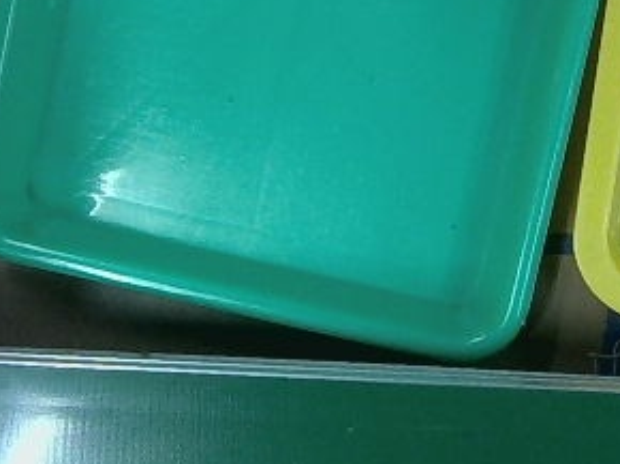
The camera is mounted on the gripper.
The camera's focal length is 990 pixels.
viewer distance to the spot at (242, 306)	0.434 m
camera-to-spot at (189, 212) distance	0.456 m
the spot at (268, 1) z distance from camera	0.444 m
true distance the spot at (129, 398) to the spot at (268, 1)	0.182 m
the spot at (129, 398) z distance from camera	0.396 m
distance from the spot at (242, 306) to the spot at (52, 229)	0.094 m
